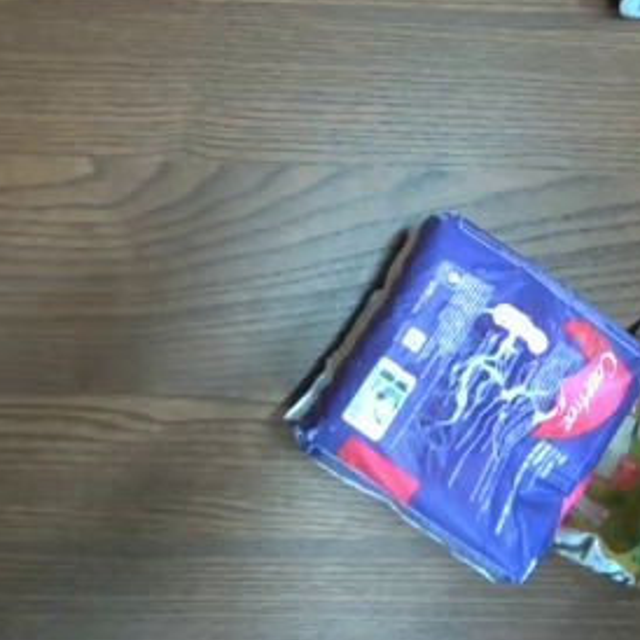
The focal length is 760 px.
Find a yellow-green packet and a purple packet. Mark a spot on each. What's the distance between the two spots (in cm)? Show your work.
Yellow-green packet: pixel (629, 517), depth ≈ 35.1 cm
Purple packet: pixel (472, 393), depth ≈ 34.1 cm
Offset in the image plane ≈ 9.6 cm
Depth offset = 35.1 − 34.1 = 1.0 cm
Straight-line distance = √(offset in the image plane² + depth offset²) = √(9.6² + 1.0²) = 9.7 cm
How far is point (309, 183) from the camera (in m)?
0.408
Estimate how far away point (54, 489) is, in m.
0.381
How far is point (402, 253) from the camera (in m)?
0.384
